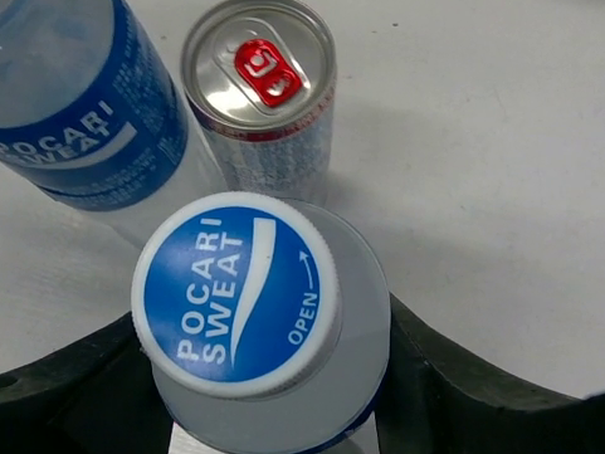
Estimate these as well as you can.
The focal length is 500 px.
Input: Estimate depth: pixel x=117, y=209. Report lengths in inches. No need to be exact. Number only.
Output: 7
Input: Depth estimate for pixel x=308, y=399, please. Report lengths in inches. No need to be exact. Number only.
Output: 4
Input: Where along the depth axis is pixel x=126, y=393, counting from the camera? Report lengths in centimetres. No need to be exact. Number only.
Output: 9
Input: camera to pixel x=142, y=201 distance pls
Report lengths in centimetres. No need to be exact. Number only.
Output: 18
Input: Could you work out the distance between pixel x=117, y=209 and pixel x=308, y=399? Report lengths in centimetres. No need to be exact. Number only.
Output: 11
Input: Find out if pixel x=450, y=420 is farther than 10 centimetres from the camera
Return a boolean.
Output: False
